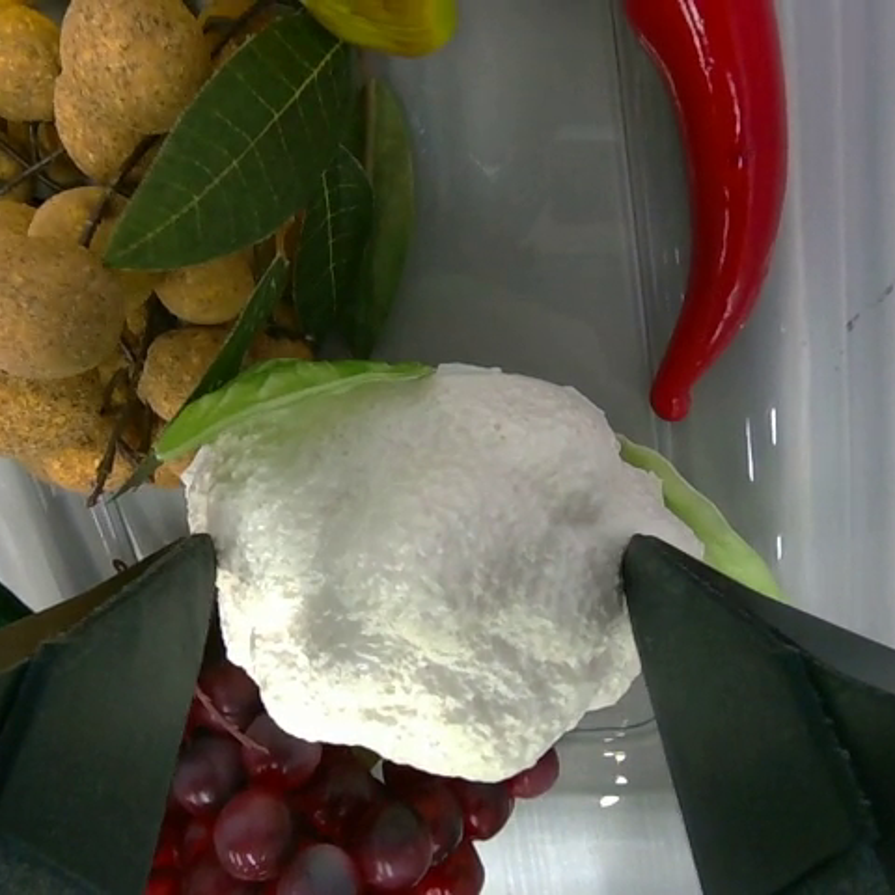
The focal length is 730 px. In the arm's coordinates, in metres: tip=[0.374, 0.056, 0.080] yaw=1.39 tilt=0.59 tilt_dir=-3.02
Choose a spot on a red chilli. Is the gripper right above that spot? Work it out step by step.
Red chilli: at (718, 55)
Where the gripper would land: (416, 550)
Error right in the image ~ 0.055 m
Error up in the image ~ 0.095 m
Image right, in the arm's axes = (cos(yaw), sin(yaw)) = (cos(1.39), sin(1.39)) = (0.180, 0.984)
Image up, in the arm's axes = (-sin(yaw), cos(yaw)) = (-0.984, 0.180)
Move = error right * image right + error up * image up = 0.055 * (0.180, 0.984) + 0.095 * (-0.984, 0.180) = (-0.084, 0.071) m
Goal = tip + move = (0.374, 0.056) + (-0.084, 0.071) = (0.290, 0.127) m
Distance to move = sqrt((-0.084)**2 + 0.071**2) = 0.110 m
Lined up (within 0.02 m)? 0.110 >= 0.02, so no
